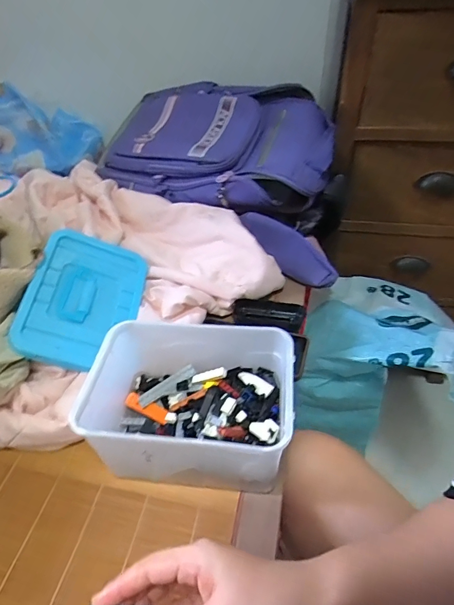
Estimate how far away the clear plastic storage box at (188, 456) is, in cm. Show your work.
Opposite edges: (69, 413), (293, 411)
Real span ≈ 25.7 cm
Span in pixels = √((293 - 69)² + (413 - 411)²) = 224 px
Focal length ≈ 390 px
Depth = focal length × real span / span in pixels = 390 × 25.7 / 224 = 44.7 cm
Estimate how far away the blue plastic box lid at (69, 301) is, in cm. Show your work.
Opposite edges: (105, 242), (55, 366)
Real span ≈ 19.3 cm
Span in pixels = √((105 - 55)² + (366 - 242)²) = 134 px
Depth = focal length × real span / span in pixels = 390 × 19.3 / 134 = 56.2 cm
